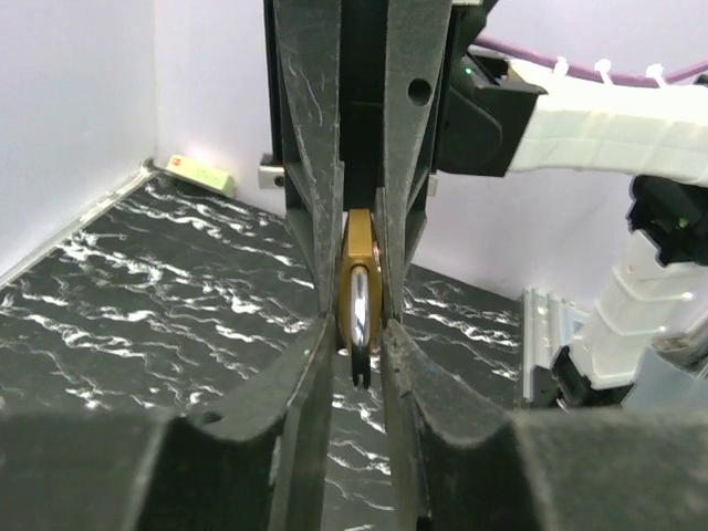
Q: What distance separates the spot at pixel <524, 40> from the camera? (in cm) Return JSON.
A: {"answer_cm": 65.1}
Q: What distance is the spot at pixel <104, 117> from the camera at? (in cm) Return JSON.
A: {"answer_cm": 75.9}
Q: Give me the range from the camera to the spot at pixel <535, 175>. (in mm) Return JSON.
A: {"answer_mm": 749}
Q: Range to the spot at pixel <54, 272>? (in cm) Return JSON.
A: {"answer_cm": 66.4}
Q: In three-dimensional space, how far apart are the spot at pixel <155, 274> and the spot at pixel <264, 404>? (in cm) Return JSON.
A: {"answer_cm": 67.8}
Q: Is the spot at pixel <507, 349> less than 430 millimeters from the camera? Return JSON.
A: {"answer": false}
